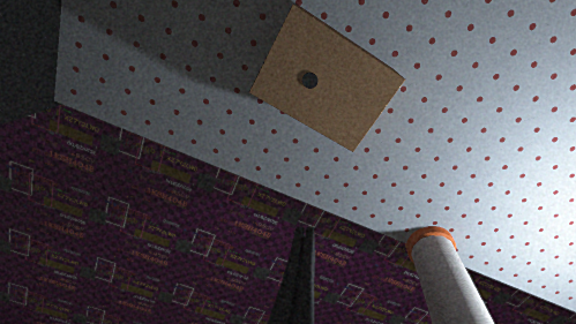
Q1. What's the left-right and up-down distance between where the gripper is pointing and the box near column 338, row 75, in centimeters?
A1. Right by 1.6cm, then up by 1.0cm.

Q2. Give me the in-plane correction for aiming the gripper at point column 271, row 77. Answer in centimeters.
A2. Left by 6.4cm, then up by 0.7cm.

Q3. What's the camera depth reading for the coin near column 309, row 80, in centimeters?
A3. 34.8cm.

Q4. What distance lies between point column 356, row 92 and the tips of the gripper, in centimeters?
A4. 27.4cm.

Q5. Quick check: fingertips to the box near column 338, row 75, along the approach axis, how far, in centimeters?
A5. 27.1cm.

